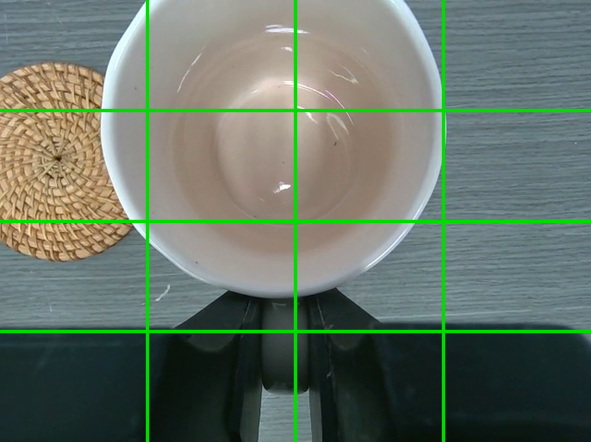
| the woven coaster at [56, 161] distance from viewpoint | 20 cm |
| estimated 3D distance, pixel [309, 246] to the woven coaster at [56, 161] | 16 cm |
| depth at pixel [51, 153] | 20 cm |
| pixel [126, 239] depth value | 20 cm |
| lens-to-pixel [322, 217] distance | 12 cm |
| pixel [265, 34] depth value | 10 cm |
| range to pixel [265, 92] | 12 cm |
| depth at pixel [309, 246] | 11 cm |
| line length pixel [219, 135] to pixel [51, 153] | 13 cm |
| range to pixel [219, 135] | 12 cm |
